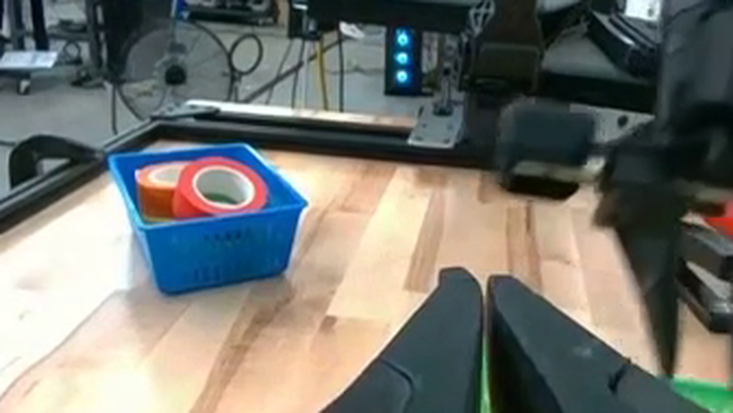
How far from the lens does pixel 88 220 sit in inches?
21.58

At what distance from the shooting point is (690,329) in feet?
1.382

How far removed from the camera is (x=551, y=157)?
11.22 inches

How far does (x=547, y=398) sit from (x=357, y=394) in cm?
1.9

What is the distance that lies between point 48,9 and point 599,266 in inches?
150.36

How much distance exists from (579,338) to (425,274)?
39.6 centimetres

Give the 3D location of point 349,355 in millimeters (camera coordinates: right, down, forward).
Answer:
(-9, 82, 397)

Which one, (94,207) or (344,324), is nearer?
(344,324)

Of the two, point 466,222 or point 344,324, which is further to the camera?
point 466,222

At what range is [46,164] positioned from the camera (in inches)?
25.64

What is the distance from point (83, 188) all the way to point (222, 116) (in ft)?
0.695

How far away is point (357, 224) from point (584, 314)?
18.8 cm

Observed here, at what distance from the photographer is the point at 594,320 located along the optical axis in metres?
0.431

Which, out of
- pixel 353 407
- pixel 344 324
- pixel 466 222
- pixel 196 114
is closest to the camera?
pixel 353 407

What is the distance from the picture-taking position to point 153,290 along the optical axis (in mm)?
458

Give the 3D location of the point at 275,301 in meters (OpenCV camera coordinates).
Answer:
(-0.056, 0.058, 0.446)

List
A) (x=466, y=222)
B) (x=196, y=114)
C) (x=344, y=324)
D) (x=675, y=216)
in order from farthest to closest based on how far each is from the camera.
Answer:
(x=196, y=114) → (x=466, y=222) → (x=344, y=324) → (x=675, y=216)

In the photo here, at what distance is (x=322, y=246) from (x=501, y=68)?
1.038 ft

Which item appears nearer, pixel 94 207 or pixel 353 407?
pixel 353 407

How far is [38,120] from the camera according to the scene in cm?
309.5

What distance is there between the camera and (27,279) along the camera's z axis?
468 millimetres

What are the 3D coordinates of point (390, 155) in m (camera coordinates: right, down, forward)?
(0.024, -0.050, 0.685)

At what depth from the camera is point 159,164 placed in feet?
1.726
